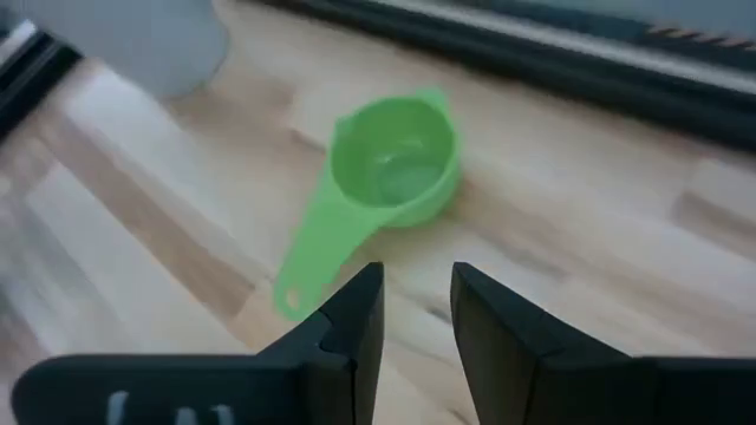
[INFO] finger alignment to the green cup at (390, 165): Left 7mm, up 2mm.
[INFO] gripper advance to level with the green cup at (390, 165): 135mm.
